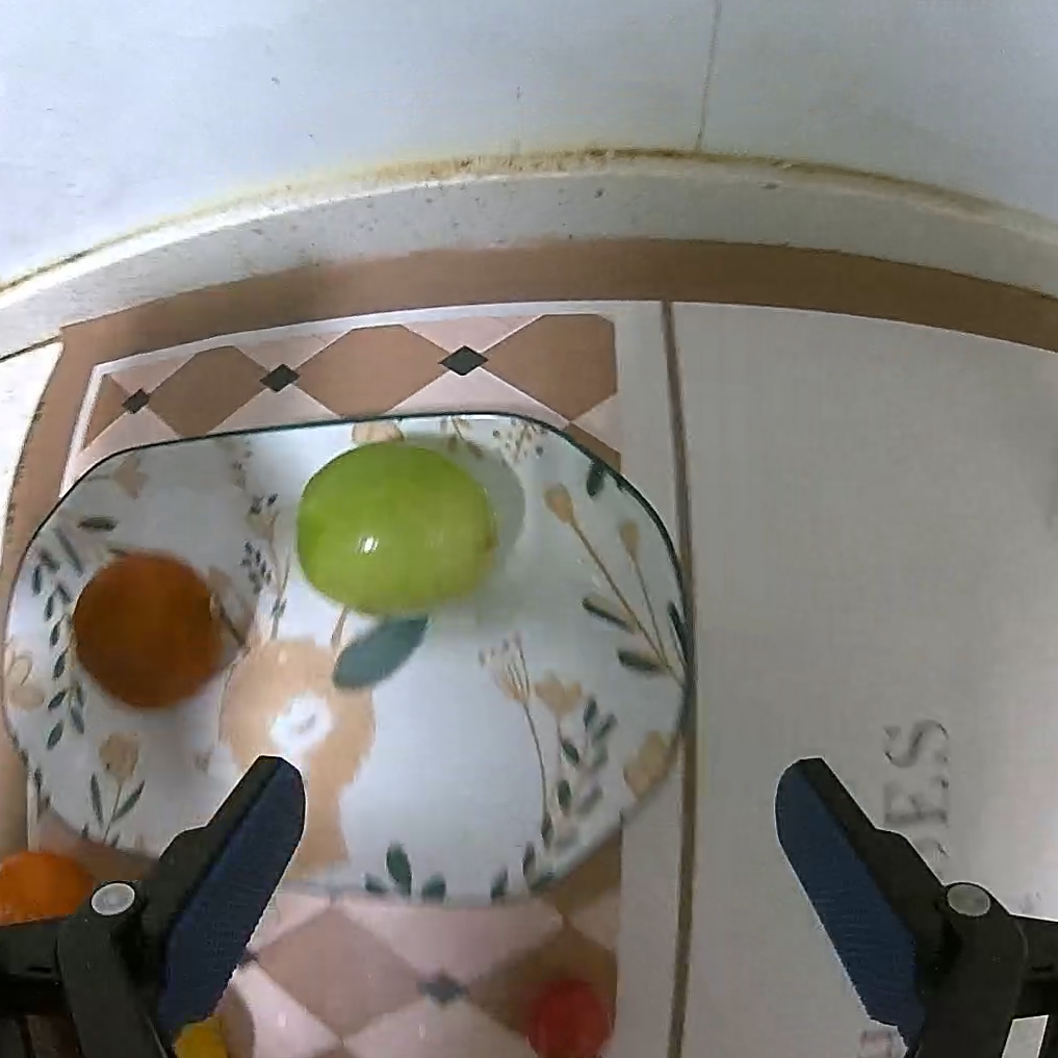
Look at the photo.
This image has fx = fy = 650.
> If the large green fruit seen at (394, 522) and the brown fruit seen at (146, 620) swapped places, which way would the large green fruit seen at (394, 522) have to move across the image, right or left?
left
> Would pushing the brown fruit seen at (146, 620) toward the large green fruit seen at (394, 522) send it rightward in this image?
yes
